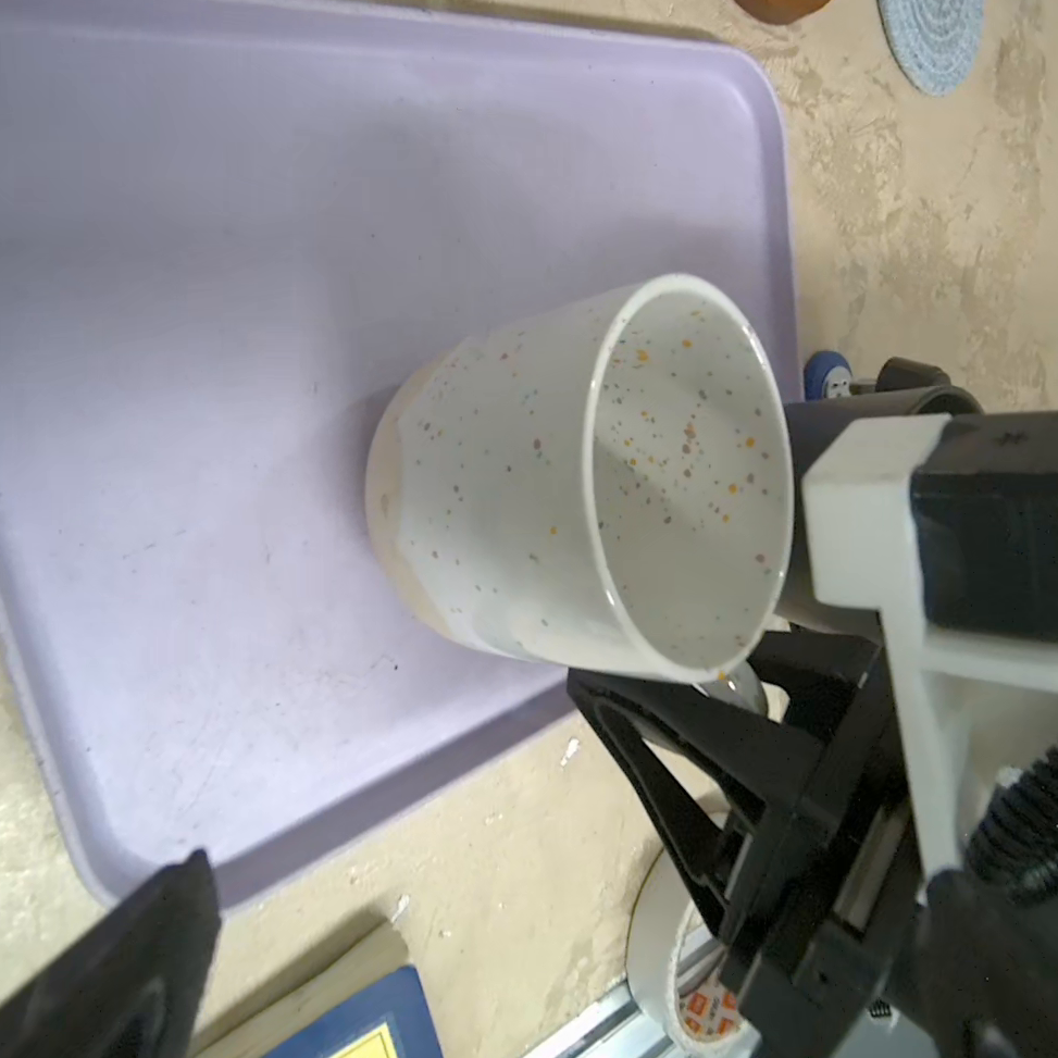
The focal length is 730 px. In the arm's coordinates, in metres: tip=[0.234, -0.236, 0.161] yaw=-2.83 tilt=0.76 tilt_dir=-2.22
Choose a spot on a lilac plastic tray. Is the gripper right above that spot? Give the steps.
Lilac plastic tray: at (203, 201)
Going straight down, the gripper lands at: (241, 662)
Error right in the image ≈ -0.007 m
Error up in the image ≈ 0.118 m
Image right, in the arm's axes = (cos(yaw), sin(yaw)) = (cos(-2.83), sin(-2.83)) = (-0.952, -0.307)
Image up, in the arm's axes = (-sin(yaw), cos(yaw)) = (0.307, -0.952)
Move = error right * image right + error up * image up = -0.007 * (-0.952, -0.307) + 0.118 * (0.307, -0.952) = (0.043, -0.110) m
Target = tip + move = (0.234, -0.236) + (0.043, -0.110) = (0.277, -0.346) m
Distance to move = sqrt(0.043^2 + (-0.110)^2) = 0.118 m
Lined up (within 0.02 m)? 0.118 >= 0.02, so no
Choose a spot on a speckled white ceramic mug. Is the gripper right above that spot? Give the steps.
Speckled white ceramic mug: at (580, 469)
Going straight down, the gripper lands at: (241, 662)
Error right in the image ≈ 0.039 m
Error up in the image ≈ 0.053 m
Image right, in the arm's axes = (cos(yaw), sin(yaw)) = (cos(-2.83), sin(-2.83)) = (-0.952, -0.307)
Image up, in the arm's axes = (-sin(yaw), cos(yaw)) = (0.307, -0.952)
Move = error right * image right + error up * image up = 0.039 * (-0.952, -0.307) + 0.053 * (0.307, -0.952) = (-0.021, -0.062) m
Target = tip + move = (0.234, -0.236) + (-0.021, -0.062) = (0.213, -0.298) m
Distance to move = sqrt((-0.021)^2 + (-0.062)^2) = 0.065 m
Lined up (within 0.02 m)? 0.065 >= 0.02, so no
